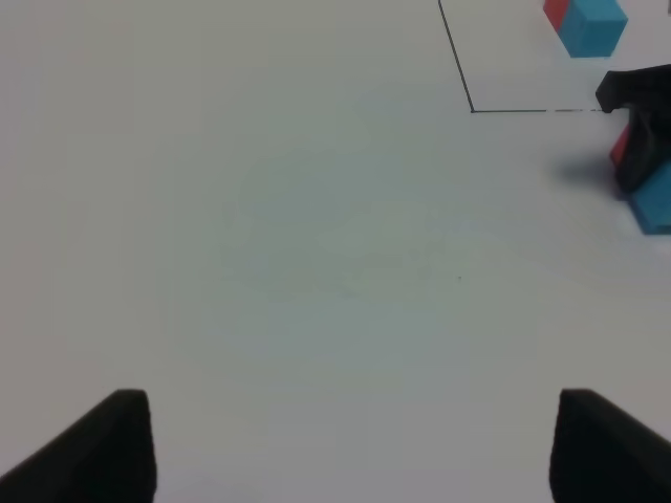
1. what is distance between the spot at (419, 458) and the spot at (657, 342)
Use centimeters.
18.0 centimetres
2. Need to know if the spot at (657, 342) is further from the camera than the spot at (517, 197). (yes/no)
No
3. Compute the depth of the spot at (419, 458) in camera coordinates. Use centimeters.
35.5 centimetres
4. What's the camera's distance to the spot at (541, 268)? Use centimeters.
45.2 centimetres
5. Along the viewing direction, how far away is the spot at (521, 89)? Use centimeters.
59.7 centimetres
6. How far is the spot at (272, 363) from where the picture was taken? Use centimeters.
39.2 centimetres
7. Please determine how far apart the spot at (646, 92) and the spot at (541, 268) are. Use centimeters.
13.8 centimetres
